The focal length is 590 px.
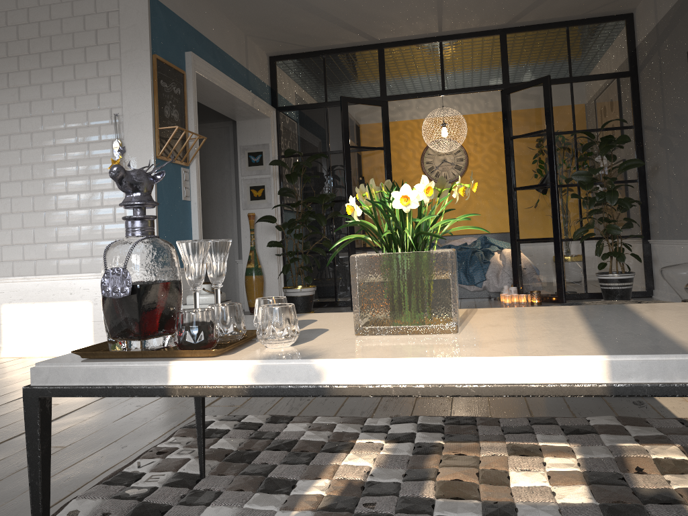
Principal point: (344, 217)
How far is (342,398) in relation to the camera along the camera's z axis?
9.01 ft

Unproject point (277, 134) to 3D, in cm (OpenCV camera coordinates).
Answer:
(-78, -99, 703)

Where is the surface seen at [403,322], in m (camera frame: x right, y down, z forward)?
(0.12, 0.22, 1.23)

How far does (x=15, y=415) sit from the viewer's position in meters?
2.74

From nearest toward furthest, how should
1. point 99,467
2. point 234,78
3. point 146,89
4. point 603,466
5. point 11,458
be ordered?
1. point 603,466
2. point 99,467
3. point 11,458
4. point 146,89
5. point 234,78

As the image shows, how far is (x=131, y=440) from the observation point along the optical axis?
7.50ft

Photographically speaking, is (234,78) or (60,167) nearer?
(60,167)

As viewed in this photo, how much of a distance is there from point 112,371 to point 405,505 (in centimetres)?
86

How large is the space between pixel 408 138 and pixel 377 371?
858 cm

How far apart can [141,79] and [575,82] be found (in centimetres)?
449

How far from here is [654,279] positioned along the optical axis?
6.12 metres

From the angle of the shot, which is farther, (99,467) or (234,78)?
(234,78)

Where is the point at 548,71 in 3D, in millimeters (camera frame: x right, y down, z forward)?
(2219, -1582, 6448)

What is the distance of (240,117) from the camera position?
22.4 ft

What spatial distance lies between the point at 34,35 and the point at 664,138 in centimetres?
549

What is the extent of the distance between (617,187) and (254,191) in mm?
3889

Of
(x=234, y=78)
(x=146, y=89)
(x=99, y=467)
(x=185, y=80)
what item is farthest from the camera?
(x=234, y=78)

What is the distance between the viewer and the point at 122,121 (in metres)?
4.33

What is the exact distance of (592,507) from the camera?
4.85ft

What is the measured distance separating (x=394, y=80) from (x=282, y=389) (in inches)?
240

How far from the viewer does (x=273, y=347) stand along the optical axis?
3.83 ft

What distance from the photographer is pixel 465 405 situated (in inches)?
99.1

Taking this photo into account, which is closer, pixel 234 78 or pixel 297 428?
pixel 297 428
